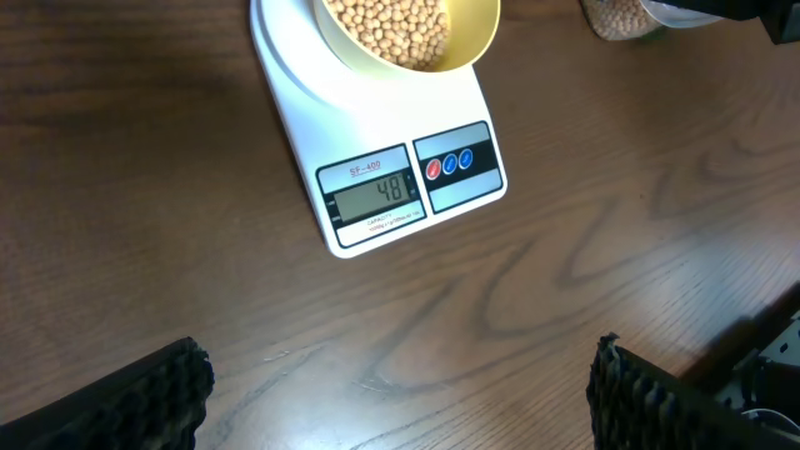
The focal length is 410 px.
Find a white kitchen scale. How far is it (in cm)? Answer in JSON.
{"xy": [393, 139], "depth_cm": 28.2}
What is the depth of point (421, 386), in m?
0.29
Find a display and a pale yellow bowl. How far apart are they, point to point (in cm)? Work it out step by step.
Display: pixel (370, 198), depth ≈ 27.5 cm
Pale yellow bowl: pixel (476, 39), depth ≈ 25.7 cm
Gap across the image ≈ 12.1 cm
Depth gap = 27.5 - 25.7 = 1.8 cm
Distance = sqrt(gap across the image^2 + depth gap^2) = sqrt(12.1^2 + 1.8^2) = 12.2 cm
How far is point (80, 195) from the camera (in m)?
0.23
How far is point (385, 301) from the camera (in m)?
0.29
